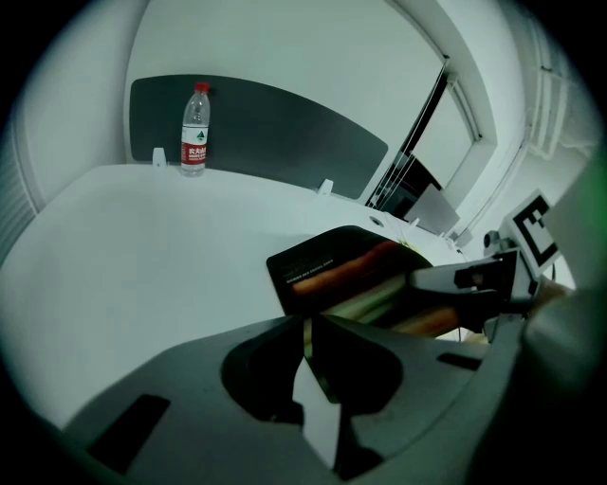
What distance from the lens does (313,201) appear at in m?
0.419

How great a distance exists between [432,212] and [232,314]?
1.067 metres

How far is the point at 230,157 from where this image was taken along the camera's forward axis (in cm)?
34.4

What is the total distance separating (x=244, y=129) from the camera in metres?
0.296

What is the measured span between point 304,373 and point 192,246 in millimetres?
225

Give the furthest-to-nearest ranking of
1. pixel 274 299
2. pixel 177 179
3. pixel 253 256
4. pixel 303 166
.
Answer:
pixel 303 166 → pixel 177 179 → pixel 253 256 → pixel 274 299

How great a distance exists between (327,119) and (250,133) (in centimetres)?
20.9

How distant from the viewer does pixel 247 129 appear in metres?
0.298

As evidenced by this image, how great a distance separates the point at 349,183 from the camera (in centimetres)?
47.5

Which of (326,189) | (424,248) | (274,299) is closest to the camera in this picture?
(274,299)

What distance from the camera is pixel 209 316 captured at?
0.430 feet

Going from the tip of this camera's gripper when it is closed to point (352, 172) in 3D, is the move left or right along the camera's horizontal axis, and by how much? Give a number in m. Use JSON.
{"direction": "right", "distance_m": 0.155}

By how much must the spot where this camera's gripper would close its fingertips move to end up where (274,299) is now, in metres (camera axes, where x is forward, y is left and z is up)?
(0.066, 0.047, -0.020)

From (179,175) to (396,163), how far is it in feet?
3.252

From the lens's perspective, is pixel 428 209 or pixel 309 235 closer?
pixel 309 235

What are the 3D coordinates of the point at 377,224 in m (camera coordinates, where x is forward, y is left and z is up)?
(0.485, -0.263, 0.066)

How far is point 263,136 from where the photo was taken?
1.060 ft

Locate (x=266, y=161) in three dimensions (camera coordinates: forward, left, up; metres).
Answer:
(0.377, 0.113, 0.240)

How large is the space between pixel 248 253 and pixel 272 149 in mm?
315

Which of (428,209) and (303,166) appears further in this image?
(428,209)

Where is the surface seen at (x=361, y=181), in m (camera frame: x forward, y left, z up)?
(0.477, -0.209, 0.226)

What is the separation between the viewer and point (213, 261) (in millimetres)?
178

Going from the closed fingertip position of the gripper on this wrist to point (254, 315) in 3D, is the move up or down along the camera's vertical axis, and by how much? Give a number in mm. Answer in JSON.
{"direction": "down", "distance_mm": 33}

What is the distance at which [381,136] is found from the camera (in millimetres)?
529

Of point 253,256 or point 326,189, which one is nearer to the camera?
point 253,256

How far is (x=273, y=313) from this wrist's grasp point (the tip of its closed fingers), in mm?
78

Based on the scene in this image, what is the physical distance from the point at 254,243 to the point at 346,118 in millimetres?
415
